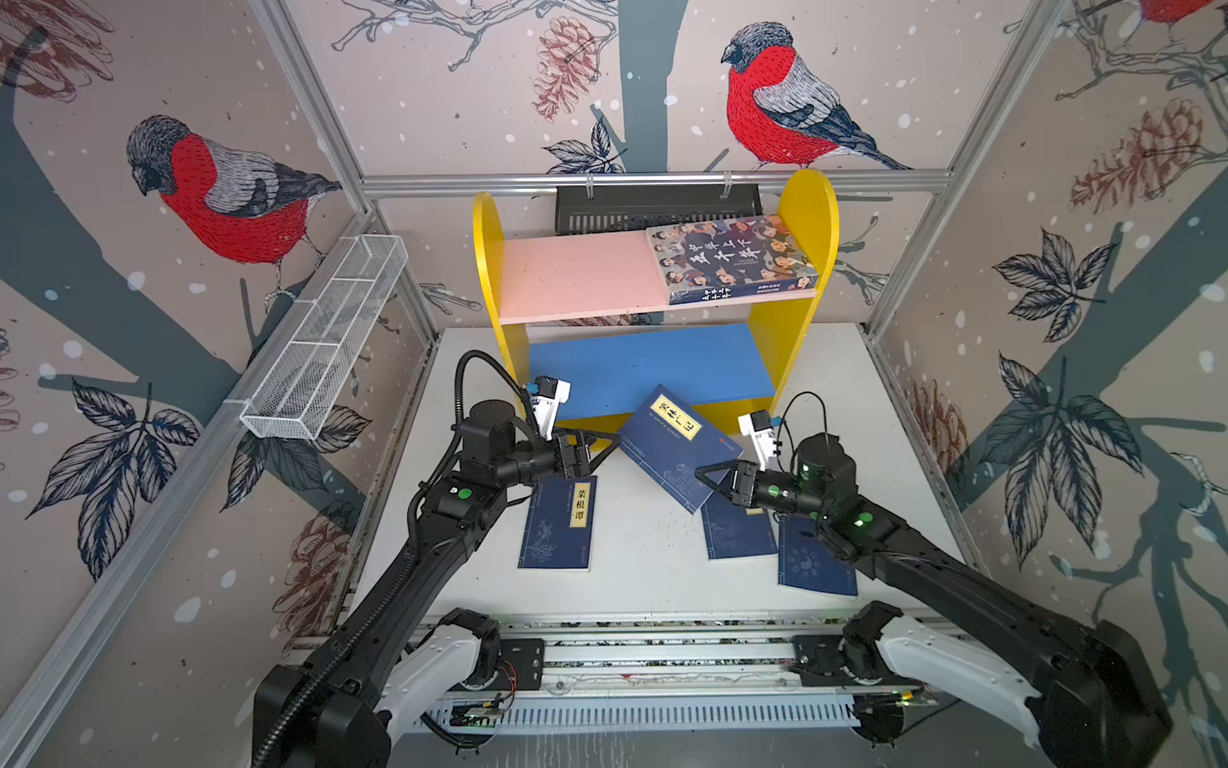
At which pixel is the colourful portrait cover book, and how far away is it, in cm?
(740, 257), 73.4 cm
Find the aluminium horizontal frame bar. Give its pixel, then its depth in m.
(669, 184), 0.958 m
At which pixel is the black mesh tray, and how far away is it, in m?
(609, 209), 0.962 m
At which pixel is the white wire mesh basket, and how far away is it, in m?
(298, 392), 0.715 m
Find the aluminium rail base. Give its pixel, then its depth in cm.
(651, 671), 74.4 cm
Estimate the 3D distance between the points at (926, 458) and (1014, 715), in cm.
64.6
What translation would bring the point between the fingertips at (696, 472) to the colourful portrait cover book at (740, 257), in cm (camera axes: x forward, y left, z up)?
-1.0, -6.8, 34.2
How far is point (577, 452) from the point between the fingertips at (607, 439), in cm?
10.0
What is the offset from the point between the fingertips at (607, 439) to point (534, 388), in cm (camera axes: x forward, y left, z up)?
-5.8, 10.4, 8.2
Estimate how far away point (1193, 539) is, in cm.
54.7
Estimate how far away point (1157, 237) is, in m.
0.573
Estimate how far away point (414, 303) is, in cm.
116.4
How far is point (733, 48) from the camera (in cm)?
80.0
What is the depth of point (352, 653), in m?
0.413
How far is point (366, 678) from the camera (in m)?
0.403
